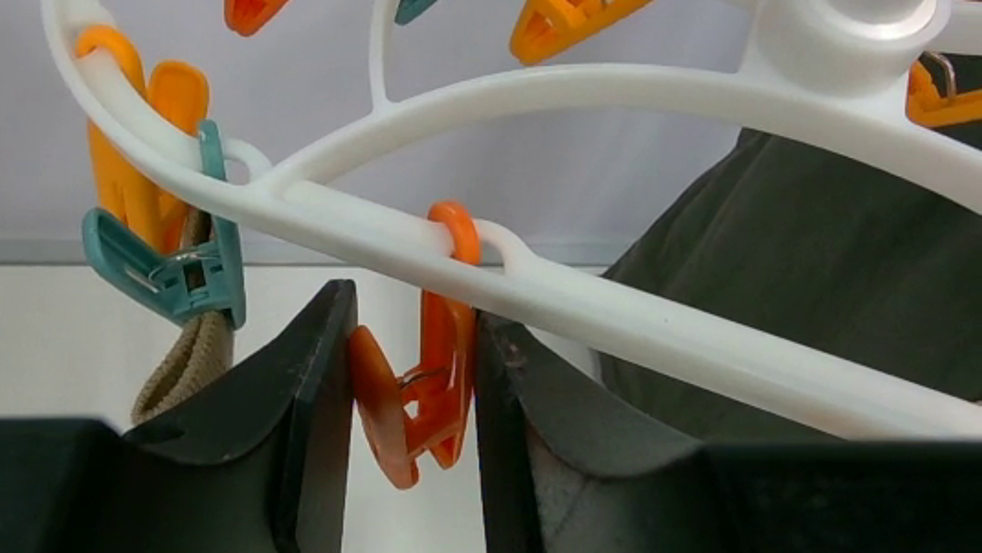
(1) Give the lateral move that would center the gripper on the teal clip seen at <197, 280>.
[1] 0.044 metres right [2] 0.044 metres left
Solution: [2]
